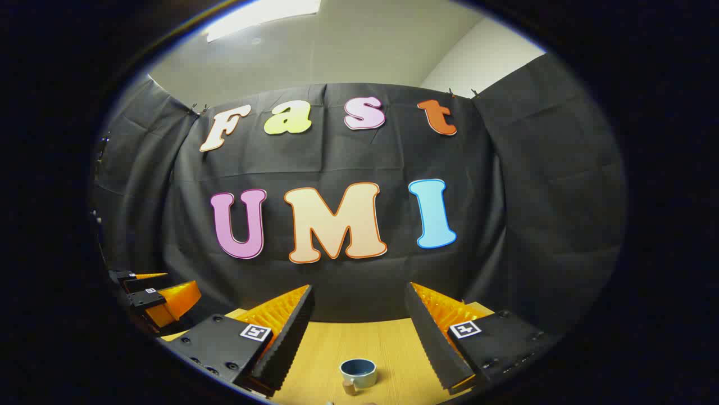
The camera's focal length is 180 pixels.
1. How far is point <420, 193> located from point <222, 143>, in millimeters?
About 901 millimeters, straight-line.
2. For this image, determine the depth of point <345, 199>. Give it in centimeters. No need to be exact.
It's roughly 63 centimeters from the lens.
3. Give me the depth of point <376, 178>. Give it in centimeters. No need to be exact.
Maybe 65 centimeters.
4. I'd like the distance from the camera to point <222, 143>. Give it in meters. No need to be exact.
Roughly 0.59 meters.
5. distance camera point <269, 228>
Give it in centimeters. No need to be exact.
62 centimeters or so.
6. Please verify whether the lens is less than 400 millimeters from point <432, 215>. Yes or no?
No.
